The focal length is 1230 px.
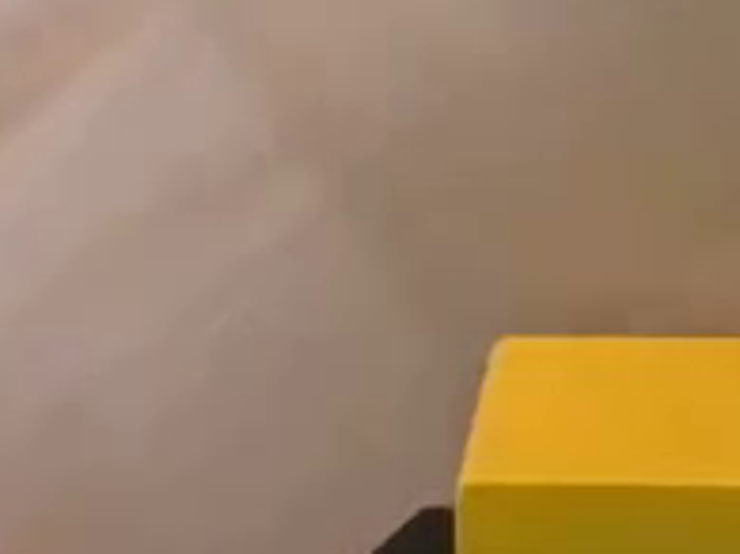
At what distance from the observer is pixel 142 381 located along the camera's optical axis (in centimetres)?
12.7

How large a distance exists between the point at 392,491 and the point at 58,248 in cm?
4.1

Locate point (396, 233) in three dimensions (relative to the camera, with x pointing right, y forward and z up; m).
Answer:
(0.003, 0.117, 0.004)

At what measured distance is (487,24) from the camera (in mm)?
110

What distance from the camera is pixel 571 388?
9.8cm

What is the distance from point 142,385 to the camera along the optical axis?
12.7cm

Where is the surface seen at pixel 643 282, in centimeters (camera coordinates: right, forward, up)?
(2.6, 11.4, -0.1)

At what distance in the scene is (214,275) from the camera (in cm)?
12.2

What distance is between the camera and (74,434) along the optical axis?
13.0cm

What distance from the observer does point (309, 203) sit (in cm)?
11.8

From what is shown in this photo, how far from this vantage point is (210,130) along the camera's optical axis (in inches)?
4.65

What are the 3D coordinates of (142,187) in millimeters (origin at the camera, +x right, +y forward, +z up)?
(-21, 121, 8)

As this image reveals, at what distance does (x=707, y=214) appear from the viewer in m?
0.111

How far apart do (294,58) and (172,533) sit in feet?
0.169
